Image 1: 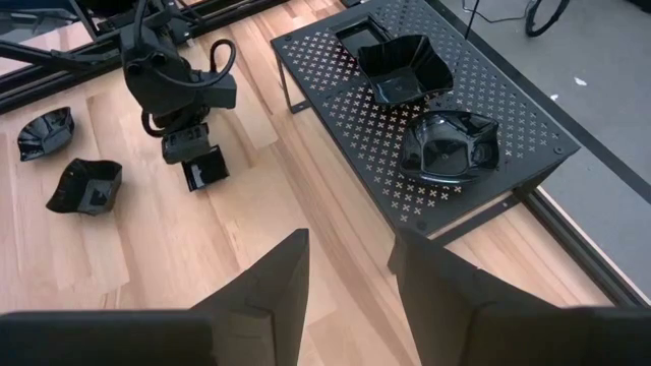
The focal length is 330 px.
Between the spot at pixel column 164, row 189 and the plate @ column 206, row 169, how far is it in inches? The estimated distance from the spot at pixel column 164, row 189 to the plate @ column 206, row 169 is 3.2 inches.
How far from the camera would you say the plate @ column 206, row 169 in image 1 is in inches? Along the camera's viewing axis, the plate @ column 206, row 169 in image 1 is 19.1 inches out.
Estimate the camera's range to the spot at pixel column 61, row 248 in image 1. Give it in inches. Seen from the camera, the spot at pixel column 61, row 248 in image 1 lies at a depth of 18.5 inches.
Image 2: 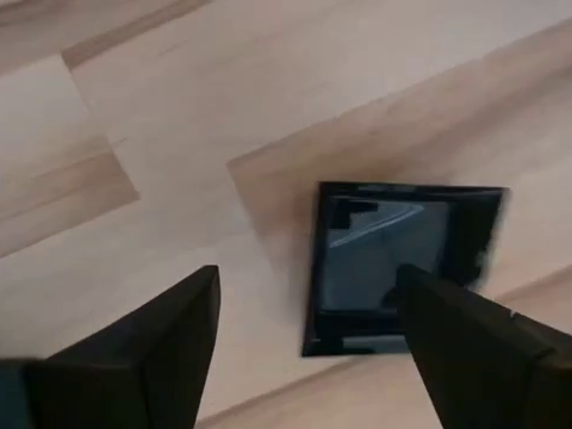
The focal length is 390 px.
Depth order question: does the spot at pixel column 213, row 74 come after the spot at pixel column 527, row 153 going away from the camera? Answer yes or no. no
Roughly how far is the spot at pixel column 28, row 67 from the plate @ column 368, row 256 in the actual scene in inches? In the real scene, the spot at pixel column 28, row 67 and the plate @ column 368, row 256 are separated by 4.3 inches, point to point.
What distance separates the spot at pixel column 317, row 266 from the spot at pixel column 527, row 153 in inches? The distance of the spot at pixel column 317, row 266 from the spot at pixel column 527, row 153 is about 3.3 inches.
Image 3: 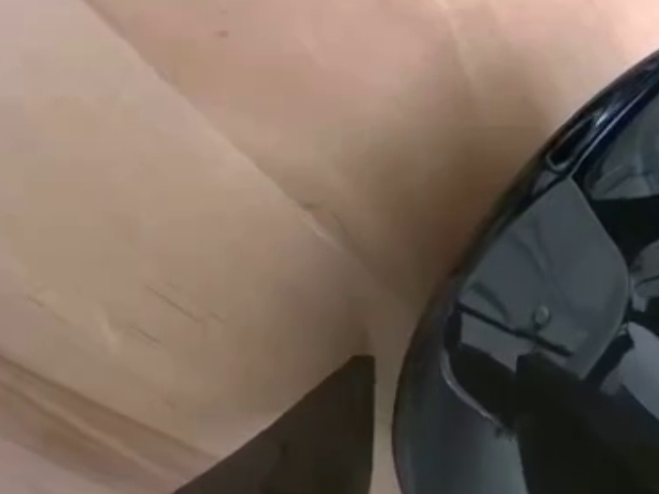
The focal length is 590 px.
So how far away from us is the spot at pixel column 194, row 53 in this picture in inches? The spot at pixel column 194, row 53 has a depth from the camera of 3.4 inches.
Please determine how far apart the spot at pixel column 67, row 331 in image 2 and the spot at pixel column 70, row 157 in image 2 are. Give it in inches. The real-world distance between the spot at pixel column 67, row 331 in image 2 and the spot at pixel column 70, row 157 in image 2 is approximately 2.4 inches.
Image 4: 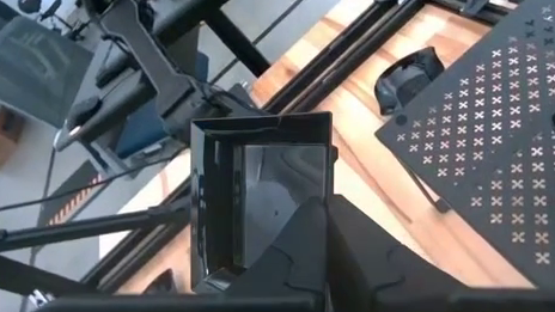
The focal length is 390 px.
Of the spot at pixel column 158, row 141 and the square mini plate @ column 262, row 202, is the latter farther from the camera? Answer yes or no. no
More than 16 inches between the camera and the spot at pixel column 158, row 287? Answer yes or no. yes
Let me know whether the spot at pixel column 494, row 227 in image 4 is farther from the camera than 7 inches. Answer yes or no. yes
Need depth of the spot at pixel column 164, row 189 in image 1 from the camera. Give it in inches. The depth of the spot at pixel column 164, row 189 in image 1 is 19.8 inches.
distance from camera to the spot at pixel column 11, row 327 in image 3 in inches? Relative to the camera, the spot at pixel column 11, row 327 in image 3 sits at a depth of 3.5 inches.
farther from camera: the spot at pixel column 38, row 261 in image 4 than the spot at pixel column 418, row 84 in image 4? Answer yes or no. yes
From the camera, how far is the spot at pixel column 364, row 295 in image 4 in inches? The depth of the spot at pixel column 364, row 295 in image 4 is 2.6 inches.
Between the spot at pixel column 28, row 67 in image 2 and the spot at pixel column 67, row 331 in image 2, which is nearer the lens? Between the spot at pixel column 67, row 331 in image 2 and the spot at pixel column 28, row 67 in image 2, the lens is nearest to the spot at pixel column 28, row 67 in image 2.
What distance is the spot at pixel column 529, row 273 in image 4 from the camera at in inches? The estimated depth of the spot at pixel column 529, row 273 in image 4 from the camera is 8.0 inches.
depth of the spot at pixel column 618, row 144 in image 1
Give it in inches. The spot at pixel column 618, row 144 in image 1 lies at roughly 56.4 inches from the camera.
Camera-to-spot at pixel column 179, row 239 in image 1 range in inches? Measured from the camera, the spot at pixel column 179, row 239 in image 1 is 18.3 inches away.
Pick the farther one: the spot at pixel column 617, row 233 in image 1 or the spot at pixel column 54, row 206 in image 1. Given the spot at pixel column 617, row 233 in image 1 and the spot at pixel column 54, row 206 in image 1, the farther one from the lens is the spot at pixel column 617, row 233 in image 1.
